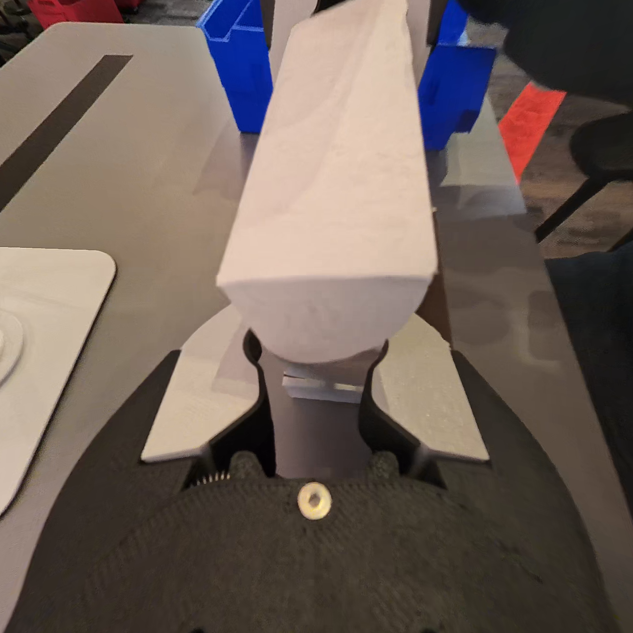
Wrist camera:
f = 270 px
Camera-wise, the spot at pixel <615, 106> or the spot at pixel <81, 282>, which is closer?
The closer one is the spot at pixel <81, 282>.
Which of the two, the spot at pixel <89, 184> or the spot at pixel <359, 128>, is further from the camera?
I think the spot at pixel <89, 184>.
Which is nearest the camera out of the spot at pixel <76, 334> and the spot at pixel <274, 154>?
That's the spot at pixel <274, 154>.
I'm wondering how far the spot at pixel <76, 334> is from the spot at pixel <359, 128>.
Approximately 26.8 cm.
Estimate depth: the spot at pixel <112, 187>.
Approximately 30.5 cm.
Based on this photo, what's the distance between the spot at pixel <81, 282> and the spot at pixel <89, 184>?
My estimate is 14.2 cm.
